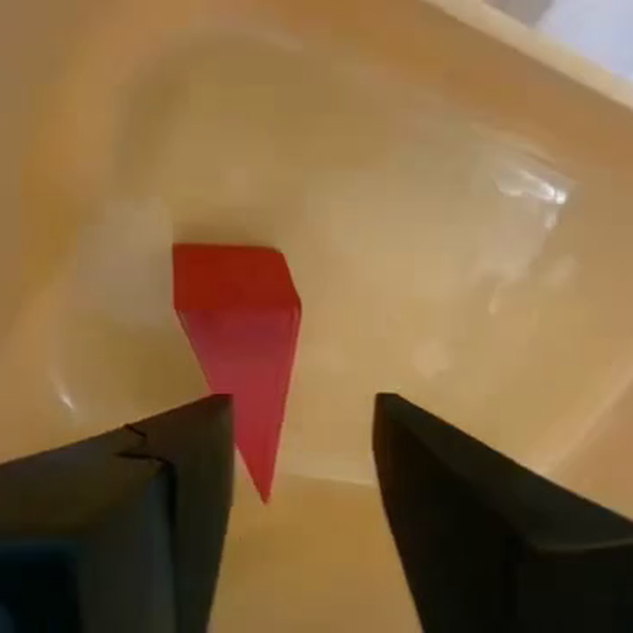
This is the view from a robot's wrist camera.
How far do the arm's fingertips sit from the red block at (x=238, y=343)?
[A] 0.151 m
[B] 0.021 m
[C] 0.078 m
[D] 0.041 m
B
